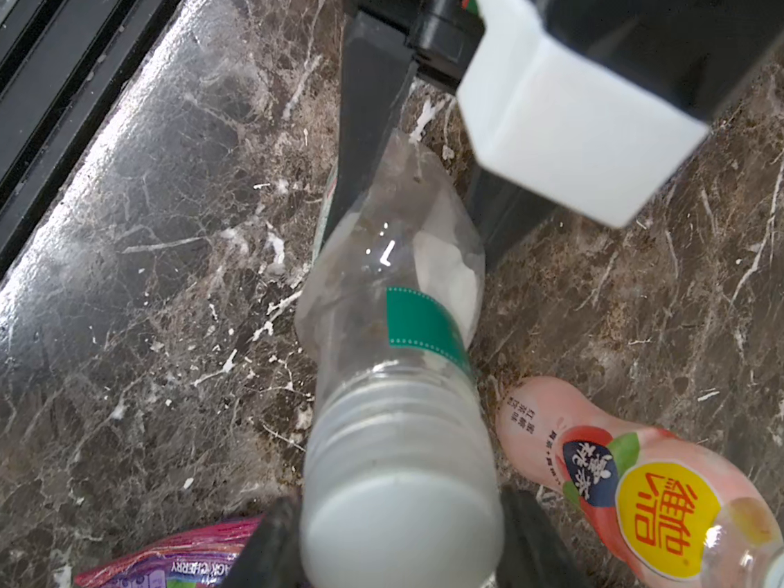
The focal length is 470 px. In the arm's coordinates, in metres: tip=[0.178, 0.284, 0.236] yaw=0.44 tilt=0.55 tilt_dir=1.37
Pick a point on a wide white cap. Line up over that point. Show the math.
Wide white cap: pixel (400, 549)
Where the gripper would land: (406, 518)
Error right in the image ≈ -0.005 m
Error up in the image ≈ 0.001 m
Image right, in the arm's axes = (cos(yaw), sin(yaw)) = (cos(0.44), sin(0.44)) = (0.905, 0.426)
Image up, in the arm's axes = (-sin(yaw), cos(yaw)) = (-0.426, 0.905)
Move = error right · image right + error up · image up = -0.005 · (0.905, 0.426) + 0.001 · (-0.426, 0.905) = (-0.005, -0.001) m
Goal = tip + move = (0.178, 0.284) + (-0.005, -0.001) = (0.173, 0.283) m
Distance to move = √((-0.005)² + (-0.001)²) = 0.005 m
Lined up before moving (within 0.02 m)? 0.005 < 0.02, so yes
